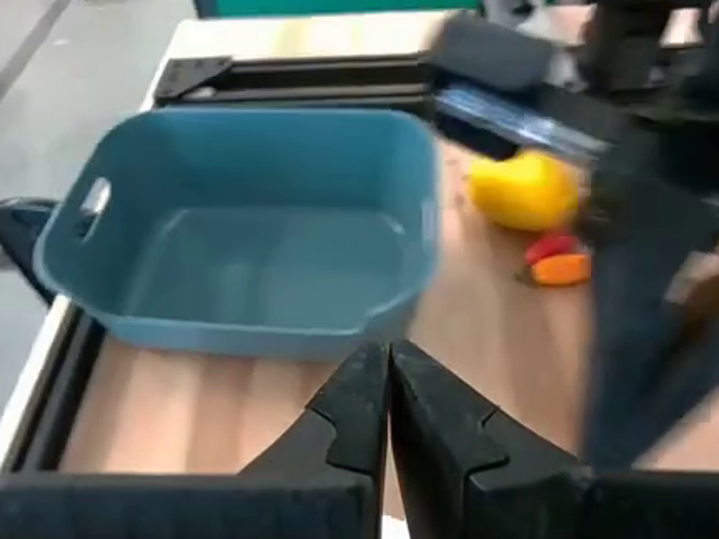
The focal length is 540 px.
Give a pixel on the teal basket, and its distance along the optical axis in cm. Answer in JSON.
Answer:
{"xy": [247, 227], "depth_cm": 36.8}

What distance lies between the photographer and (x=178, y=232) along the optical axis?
367 millimetres

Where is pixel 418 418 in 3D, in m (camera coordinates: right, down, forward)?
(0.009, 0.022, 0.079)

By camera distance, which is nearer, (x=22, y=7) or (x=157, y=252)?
(x=157, y=252)

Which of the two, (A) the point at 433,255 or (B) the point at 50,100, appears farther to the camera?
(B) the point at 50,100

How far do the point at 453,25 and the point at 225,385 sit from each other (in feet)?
0.744

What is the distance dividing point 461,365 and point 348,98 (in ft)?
0.812

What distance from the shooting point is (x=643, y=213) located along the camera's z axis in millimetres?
135

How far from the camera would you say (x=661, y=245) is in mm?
136

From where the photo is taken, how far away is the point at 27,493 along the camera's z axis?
3.3 cm

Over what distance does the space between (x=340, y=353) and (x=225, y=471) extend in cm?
8.4

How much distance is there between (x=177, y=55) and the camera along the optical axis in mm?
509

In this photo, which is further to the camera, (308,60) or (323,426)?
(308,60)

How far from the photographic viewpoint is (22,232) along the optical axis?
1.148 feet

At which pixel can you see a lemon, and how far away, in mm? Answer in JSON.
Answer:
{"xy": [525, 190], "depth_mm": 337}

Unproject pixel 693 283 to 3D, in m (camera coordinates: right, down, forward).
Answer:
(0.085, 0.004, 0.139)

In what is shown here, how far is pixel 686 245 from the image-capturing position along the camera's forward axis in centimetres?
13.5

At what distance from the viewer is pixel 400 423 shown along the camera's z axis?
0.088m

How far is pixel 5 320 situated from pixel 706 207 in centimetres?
163.4
